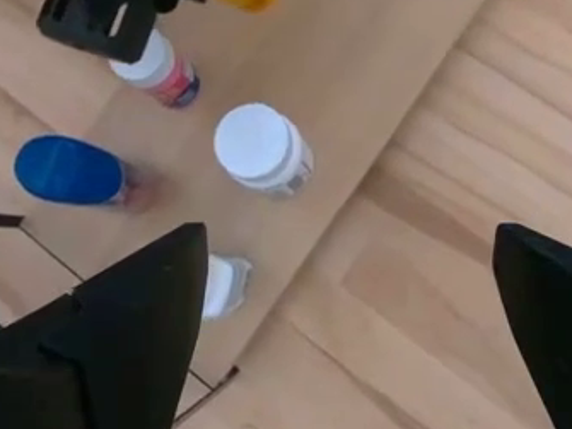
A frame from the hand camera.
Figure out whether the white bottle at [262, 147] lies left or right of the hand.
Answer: left
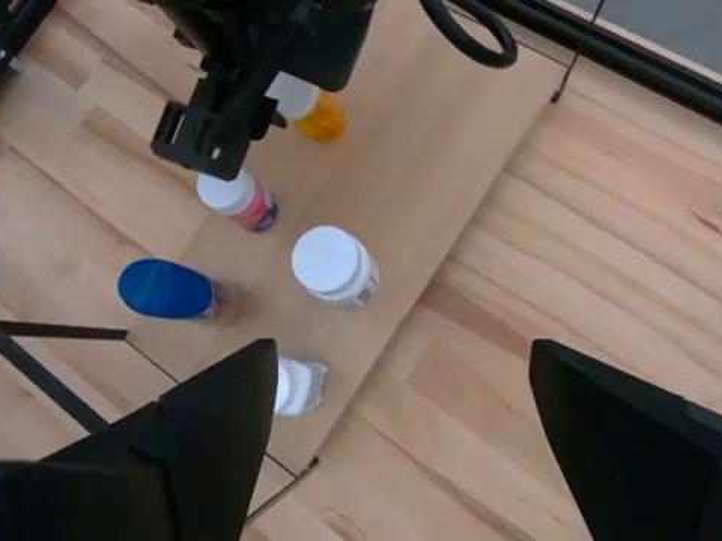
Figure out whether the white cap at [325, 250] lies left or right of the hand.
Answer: left
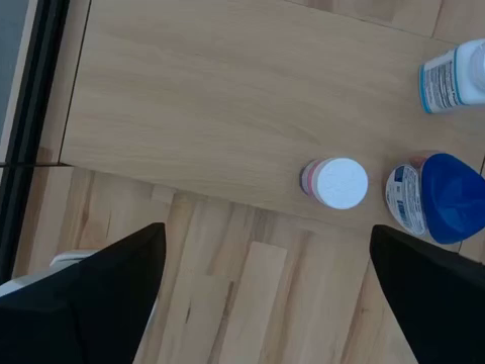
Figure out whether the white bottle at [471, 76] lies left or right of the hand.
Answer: right
